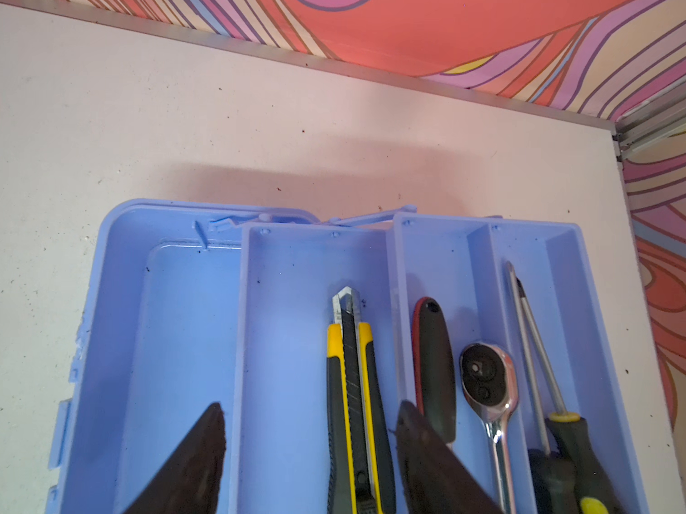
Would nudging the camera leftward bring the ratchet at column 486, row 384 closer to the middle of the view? no
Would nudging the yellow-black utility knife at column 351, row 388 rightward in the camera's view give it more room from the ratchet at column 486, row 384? no
